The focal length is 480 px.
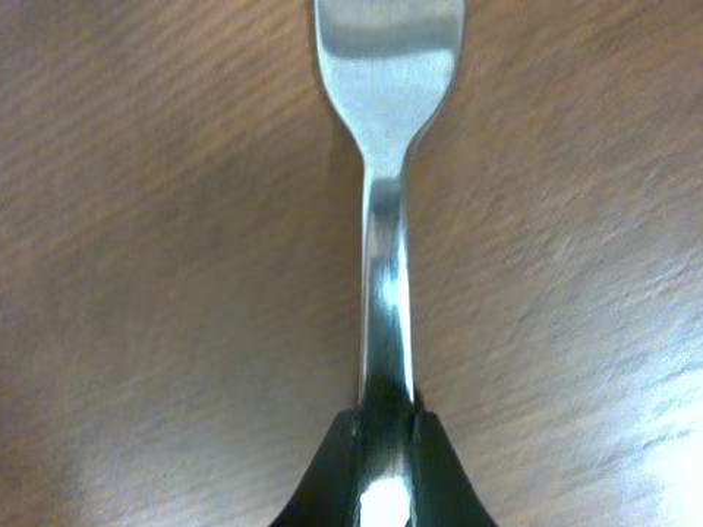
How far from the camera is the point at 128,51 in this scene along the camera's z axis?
88 millimetres

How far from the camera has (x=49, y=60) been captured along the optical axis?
9.0cm

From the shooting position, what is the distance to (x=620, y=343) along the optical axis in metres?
0.083

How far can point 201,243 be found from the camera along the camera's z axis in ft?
0.301

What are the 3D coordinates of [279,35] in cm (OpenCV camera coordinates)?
(-1.2, -4.0, 8.3)

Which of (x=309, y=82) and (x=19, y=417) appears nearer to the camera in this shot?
(x=309, y=82)

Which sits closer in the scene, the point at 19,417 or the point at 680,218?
the point at 680,218

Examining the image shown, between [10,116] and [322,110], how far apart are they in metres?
0.060

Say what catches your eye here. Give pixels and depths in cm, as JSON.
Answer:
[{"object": "fork", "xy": [385, 191], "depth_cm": 8.2}]

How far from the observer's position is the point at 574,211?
0.263ft

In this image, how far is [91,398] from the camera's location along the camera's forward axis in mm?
101

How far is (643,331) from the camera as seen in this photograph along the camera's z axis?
82 mm

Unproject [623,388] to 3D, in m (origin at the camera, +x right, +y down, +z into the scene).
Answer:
(0.050, 0.023, 0.084)

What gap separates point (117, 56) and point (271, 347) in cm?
6.0

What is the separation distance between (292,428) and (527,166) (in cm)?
6.7

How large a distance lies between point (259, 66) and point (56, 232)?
0.169ft

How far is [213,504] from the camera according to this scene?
0.333 ft
